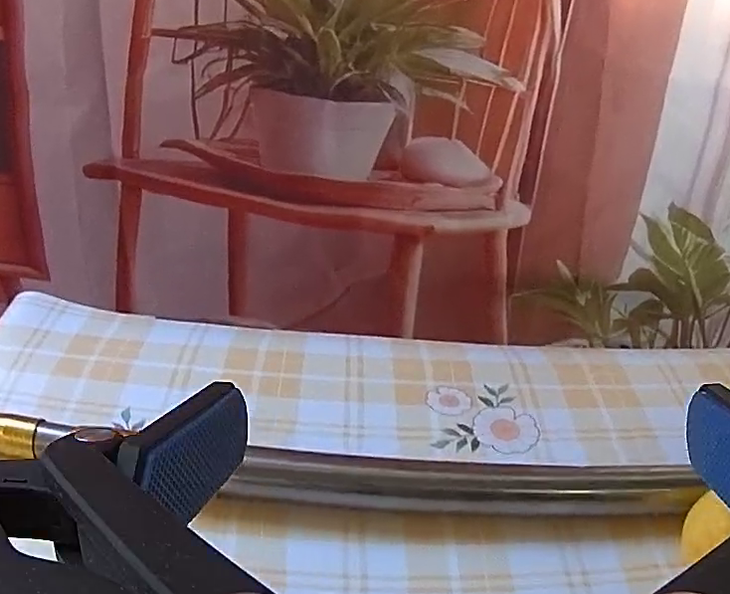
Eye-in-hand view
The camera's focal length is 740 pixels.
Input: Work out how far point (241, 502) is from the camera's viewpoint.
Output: about 36.2 cm
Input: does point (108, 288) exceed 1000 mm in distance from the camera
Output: no
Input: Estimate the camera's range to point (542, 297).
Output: about 79.2 cm
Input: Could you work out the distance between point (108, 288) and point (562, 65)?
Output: about 55.3 cm
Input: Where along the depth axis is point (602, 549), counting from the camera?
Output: about 34.6 cm
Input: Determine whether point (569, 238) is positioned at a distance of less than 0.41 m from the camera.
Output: no
